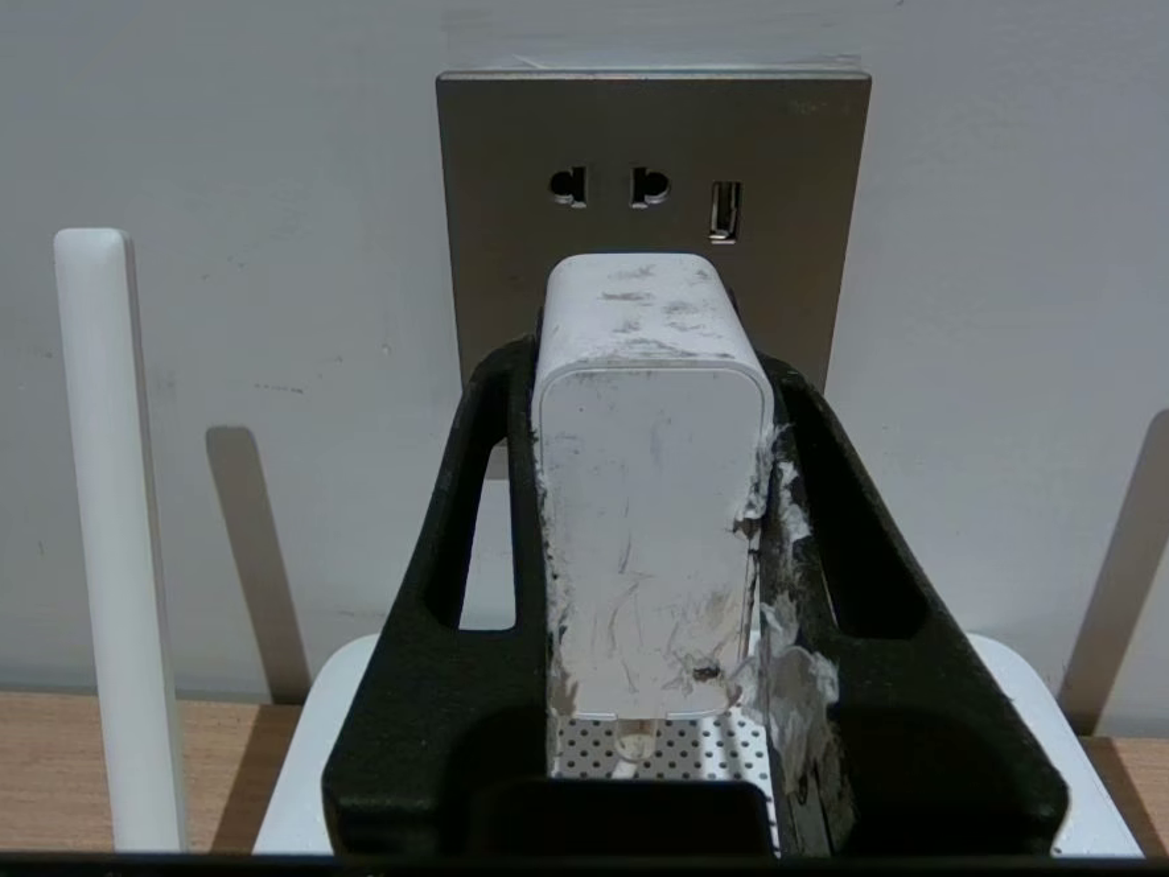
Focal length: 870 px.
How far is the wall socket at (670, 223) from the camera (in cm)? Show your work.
True size ≈ 9.4 cm
Edge pixels: (448, 218), (848, 228)
Size in pixels = sqrt((848 - 448)^2 + (228 - 218)^2) = 400 px
Depth = focal length * true size / size in pixels = 870 * 9.4 / 400 = 20.4 cm
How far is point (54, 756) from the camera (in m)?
0.277
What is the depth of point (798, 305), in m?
0.212
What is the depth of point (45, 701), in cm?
29.4
